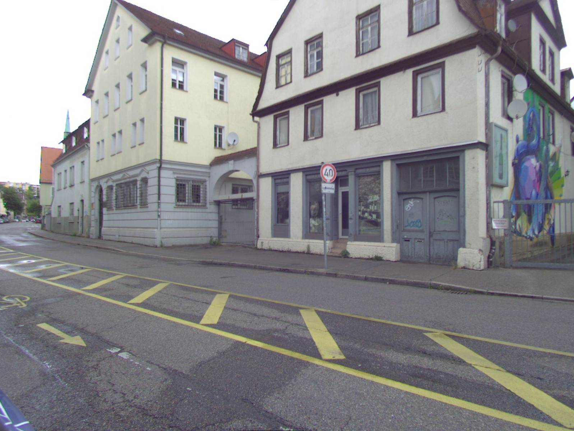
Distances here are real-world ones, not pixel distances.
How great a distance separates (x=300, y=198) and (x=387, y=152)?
14.4ft

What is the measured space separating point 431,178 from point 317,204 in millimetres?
4703

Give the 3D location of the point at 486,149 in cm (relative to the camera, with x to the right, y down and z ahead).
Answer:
(602, -192, 1101)

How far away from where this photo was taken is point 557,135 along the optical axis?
16.8 meters

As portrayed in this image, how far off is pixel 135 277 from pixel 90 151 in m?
22.1

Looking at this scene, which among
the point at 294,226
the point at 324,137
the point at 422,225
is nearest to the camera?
the point at 422,225

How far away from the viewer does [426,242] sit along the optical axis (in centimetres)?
1196

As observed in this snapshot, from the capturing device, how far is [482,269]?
1037 centimetres

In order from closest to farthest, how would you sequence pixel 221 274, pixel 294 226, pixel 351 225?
pixel 221 274
pixel 351 225
pixel 294 226

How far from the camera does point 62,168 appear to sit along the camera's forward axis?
113ft

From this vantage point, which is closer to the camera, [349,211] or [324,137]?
[349,211]

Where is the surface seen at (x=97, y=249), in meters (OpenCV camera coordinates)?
(-10.46, 1.82, 19.38)

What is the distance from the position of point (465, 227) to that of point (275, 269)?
592 centimetres

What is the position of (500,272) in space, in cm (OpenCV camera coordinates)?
(594, 154, 1016)

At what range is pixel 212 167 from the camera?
20.8 metres

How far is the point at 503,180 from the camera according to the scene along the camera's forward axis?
11697 mm

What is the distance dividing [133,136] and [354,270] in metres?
16.6

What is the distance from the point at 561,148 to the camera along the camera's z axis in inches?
681

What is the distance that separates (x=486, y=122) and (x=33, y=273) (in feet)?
45.8

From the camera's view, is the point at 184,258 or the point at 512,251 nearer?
the point at 512,251

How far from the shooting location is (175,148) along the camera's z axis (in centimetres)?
1940

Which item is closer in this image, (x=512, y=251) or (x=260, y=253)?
(x=512, y=251)

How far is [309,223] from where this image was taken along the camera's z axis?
15.6 metres
